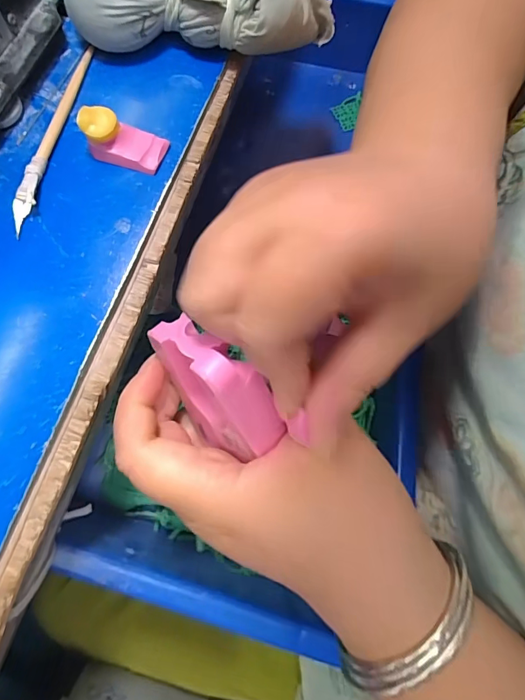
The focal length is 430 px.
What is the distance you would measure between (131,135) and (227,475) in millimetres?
162

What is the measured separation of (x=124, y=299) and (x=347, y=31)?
1.026 ft

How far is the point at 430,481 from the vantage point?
0.288 m

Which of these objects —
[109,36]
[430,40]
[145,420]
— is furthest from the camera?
[430,40]

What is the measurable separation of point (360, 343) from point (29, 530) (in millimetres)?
147

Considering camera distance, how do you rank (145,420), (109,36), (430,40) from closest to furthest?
(145,420) → (109,36) → (430,40)

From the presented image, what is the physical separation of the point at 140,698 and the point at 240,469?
0.308 metres

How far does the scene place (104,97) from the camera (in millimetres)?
204

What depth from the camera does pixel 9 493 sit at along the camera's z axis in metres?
0.173

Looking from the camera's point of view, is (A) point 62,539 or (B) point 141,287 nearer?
(B) point 141,287

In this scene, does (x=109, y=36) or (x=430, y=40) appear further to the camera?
(x=430, y=40)

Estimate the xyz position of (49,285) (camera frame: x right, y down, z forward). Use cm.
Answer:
(-10.1, -3.1, 18.7)

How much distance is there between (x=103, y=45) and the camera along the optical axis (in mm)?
198

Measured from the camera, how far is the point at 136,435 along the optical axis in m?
0.164

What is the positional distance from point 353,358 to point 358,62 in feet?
1.126

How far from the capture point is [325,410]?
0.487 ft

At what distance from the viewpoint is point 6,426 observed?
177 mm

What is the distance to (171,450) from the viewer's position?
0.165m

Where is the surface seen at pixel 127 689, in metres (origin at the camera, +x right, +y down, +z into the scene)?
(-0.108, 0.243, 0.374)

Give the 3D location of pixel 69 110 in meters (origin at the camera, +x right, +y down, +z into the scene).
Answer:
(-0.105, -0.130, 0.199)

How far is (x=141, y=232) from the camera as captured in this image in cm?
19.5

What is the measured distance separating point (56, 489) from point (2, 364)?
58mm

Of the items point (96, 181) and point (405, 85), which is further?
point (405, 85)
